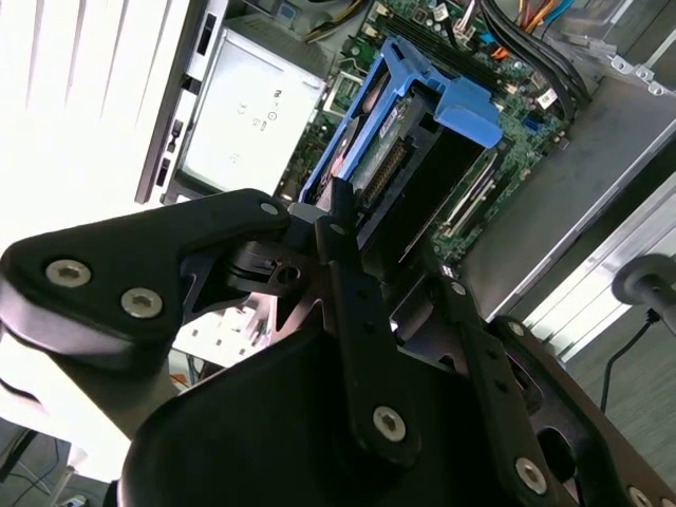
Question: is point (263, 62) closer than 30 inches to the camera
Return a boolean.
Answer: true

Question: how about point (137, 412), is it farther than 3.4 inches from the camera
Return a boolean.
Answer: false

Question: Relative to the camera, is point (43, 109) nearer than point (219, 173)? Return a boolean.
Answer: false

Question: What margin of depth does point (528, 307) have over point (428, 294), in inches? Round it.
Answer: 10 inches

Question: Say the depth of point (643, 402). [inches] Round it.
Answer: 78 inches

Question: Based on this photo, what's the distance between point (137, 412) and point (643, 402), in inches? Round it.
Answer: 99 inches

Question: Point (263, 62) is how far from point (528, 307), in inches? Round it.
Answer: 12 inches

